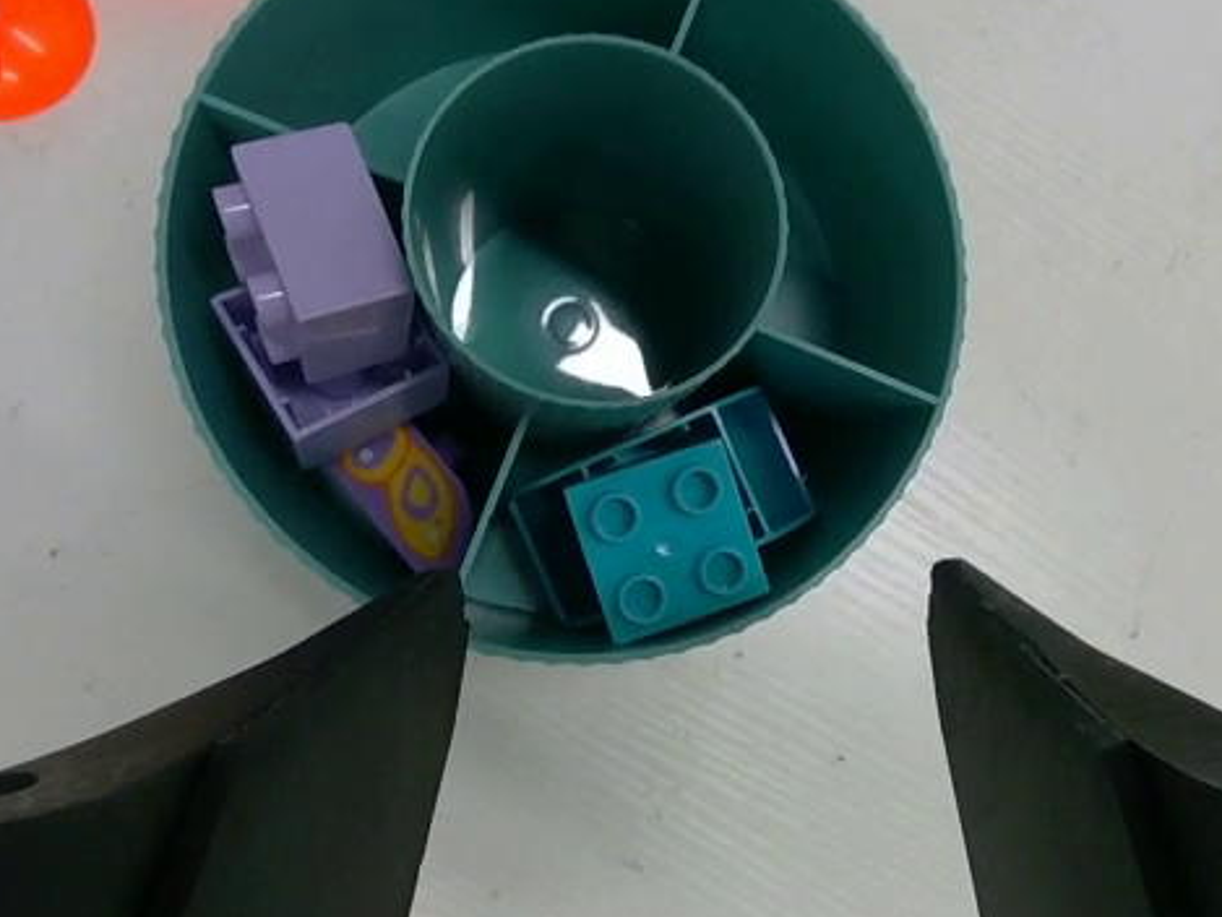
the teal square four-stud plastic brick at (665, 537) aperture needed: 3.1 centimeters
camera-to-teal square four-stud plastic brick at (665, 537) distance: 19.3 centimeters
